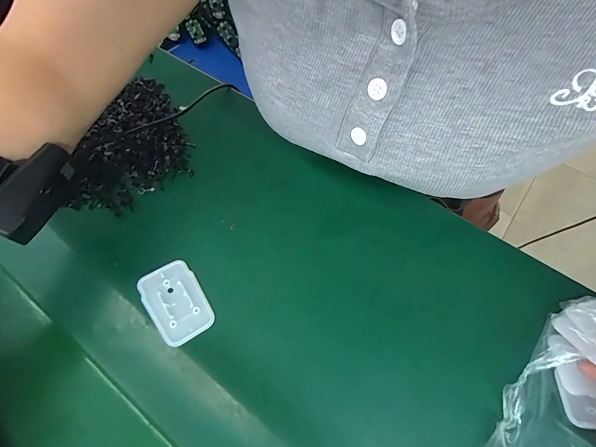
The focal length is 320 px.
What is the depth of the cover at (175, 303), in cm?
27.4
